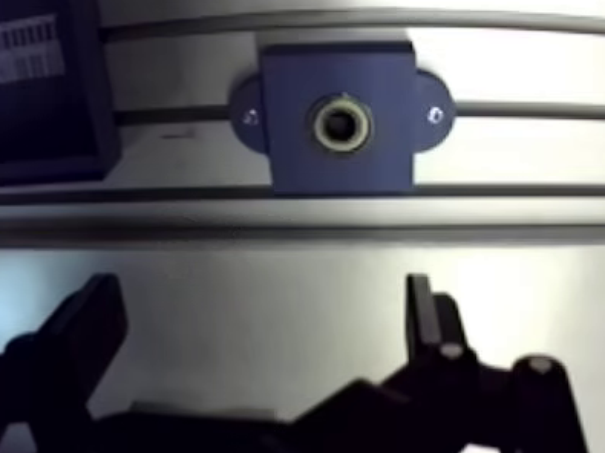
Q: How far back from the lens is the spot at (281,106) in centimetres?
A: Roughly 29 centimetres.
Q: What is the distance between the camera and the spot at (481,311) in centimetres?
A: Roughly 36 centimetres from the viewpoint.
Q: distance from camera to the spot at (209,58) in centimetres?
A: 30 centimetres.
Q: What distance is the spot at (199,127) from the camera at in centimetres?
A: Its depth is about 32 centimetres.
Q: Looking at this photo, what's the depth of the spot at (562,185) in centimetres?
A: 32 centimetres or so.
Q: does the spot at (343,271) sit further than 15 centimetres away from the lens
A: Yes.
Q: Determine the distance from the spot at (562,185) to the spot at (481,311). (Unit: centimetres)
A: Just about 10 centimetres.
Q: the depth at the spot at (54,256) in centimetres?
A: 37 centimetres from the camera.
